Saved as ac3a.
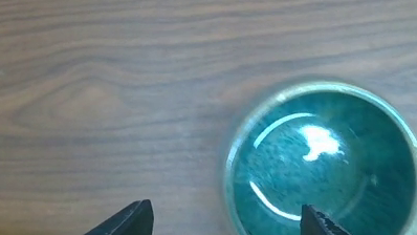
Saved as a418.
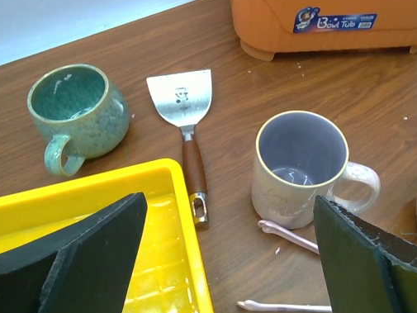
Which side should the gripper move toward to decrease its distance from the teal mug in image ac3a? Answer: right
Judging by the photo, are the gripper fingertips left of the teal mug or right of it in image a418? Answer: right
